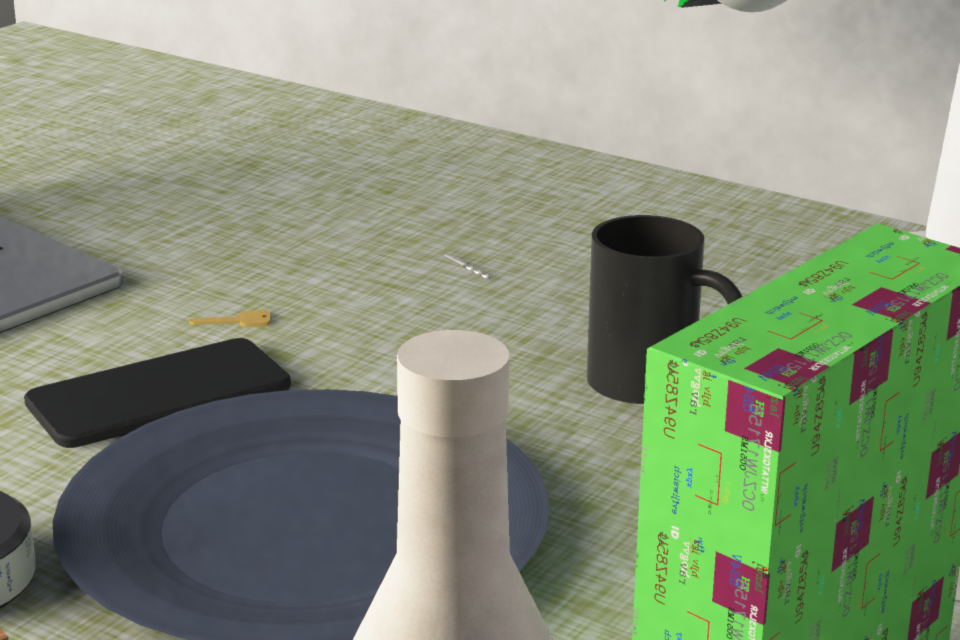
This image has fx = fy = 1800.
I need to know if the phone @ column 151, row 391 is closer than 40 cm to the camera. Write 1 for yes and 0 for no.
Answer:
0
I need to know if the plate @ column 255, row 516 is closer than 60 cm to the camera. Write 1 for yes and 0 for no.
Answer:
0
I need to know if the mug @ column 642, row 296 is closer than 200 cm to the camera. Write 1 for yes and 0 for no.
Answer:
1
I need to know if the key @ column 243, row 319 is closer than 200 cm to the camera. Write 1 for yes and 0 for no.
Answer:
1
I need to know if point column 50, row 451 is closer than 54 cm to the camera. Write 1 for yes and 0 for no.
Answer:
0
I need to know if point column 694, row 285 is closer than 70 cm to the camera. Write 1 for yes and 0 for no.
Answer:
0
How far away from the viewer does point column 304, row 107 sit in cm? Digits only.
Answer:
159.5
